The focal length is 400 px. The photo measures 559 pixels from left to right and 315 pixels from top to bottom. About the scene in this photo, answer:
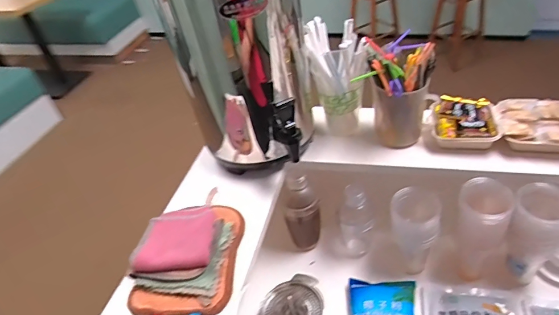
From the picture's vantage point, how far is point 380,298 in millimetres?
807

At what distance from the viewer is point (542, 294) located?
778 millimetres

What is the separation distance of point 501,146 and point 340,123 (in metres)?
0.337

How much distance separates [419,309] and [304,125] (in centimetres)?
44.7

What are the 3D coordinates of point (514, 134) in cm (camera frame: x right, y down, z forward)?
(46.3, -4.5, 72.6)

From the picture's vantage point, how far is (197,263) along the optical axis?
65.9cm

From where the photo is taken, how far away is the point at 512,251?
745 millimetres

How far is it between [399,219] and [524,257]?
0.256 meters

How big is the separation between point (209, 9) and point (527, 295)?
83.4 centimetres

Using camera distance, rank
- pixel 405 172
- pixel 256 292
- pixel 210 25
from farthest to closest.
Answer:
pixel 256 292
pixel 405 172
pixel 210 25

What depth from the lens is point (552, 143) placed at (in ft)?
2.288

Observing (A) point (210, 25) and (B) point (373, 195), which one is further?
(B) point (373, 195)

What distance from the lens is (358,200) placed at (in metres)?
0.828

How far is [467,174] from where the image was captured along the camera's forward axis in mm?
729

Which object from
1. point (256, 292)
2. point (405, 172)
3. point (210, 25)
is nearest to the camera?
point (210, 25)

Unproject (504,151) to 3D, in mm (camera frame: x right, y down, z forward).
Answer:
(450, -11, 743)

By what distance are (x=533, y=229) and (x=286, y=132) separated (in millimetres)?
494

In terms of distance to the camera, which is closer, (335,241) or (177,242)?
(177,242)

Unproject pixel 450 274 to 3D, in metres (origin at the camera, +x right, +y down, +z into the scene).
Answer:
(0.380, 0.261, 0.845)

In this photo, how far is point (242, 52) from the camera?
2.276 ft

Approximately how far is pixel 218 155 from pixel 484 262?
2.035ft

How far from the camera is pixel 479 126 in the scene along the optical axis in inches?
30.37

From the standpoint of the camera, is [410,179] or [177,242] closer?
[177,242]
